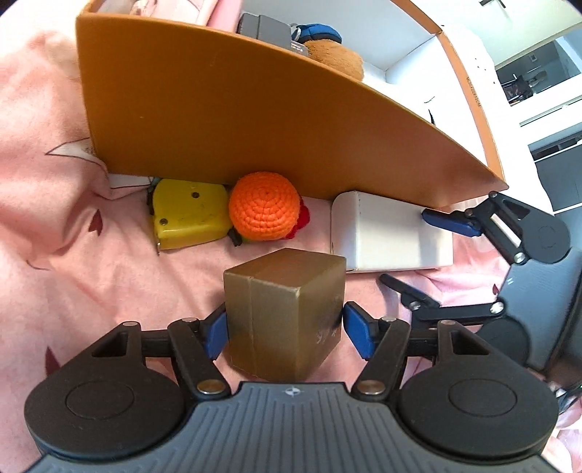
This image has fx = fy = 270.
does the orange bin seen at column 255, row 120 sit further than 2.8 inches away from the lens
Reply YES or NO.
YES
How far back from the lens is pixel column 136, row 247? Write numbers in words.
six inches
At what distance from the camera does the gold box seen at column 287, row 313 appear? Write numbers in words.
four inches
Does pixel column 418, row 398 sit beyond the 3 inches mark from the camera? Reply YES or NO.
NO
